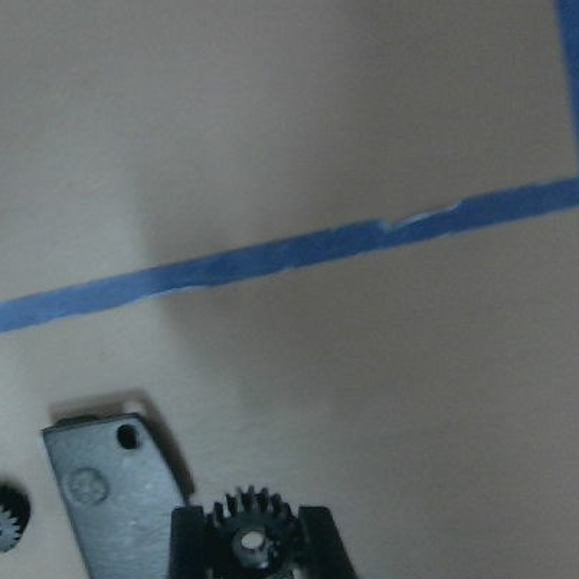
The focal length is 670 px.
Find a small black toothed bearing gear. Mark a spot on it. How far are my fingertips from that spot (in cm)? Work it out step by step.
Where the fingertips would meet: at (250, 548), depth ~ 16.0 cm
Small black toothed bearing gear: at (254, 530), depth ~ 14.5 cm
Forward = object depth - fingertip depth = 14.5 - 16.0 = -1.5 cm
Right of the fingertips ~ 0.0 cm
Down from the fingertips ~ -0.9 cm
Straight-line distance = sqrt(forward**2 + right**2 + down**2) = sqrt((-1.5)**2 + 0.0**2 + (-0.9)**2) = 1.7 cm
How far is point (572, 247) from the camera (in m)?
0.20
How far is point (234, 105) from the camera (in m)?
0.19
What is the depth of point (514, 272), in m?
0.20
